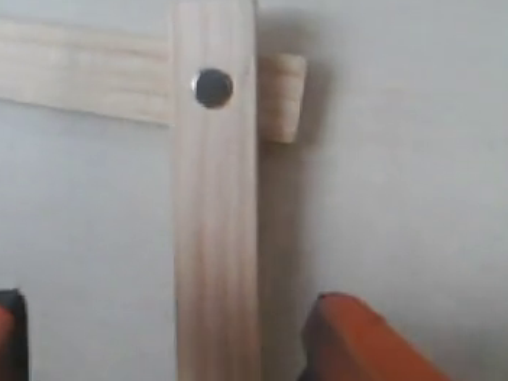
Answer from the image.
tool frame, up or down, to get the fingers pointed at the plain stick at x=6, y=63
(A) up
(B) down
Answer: A
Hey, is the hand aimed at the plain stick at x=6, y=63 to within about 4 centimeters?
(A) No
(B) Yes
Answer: A
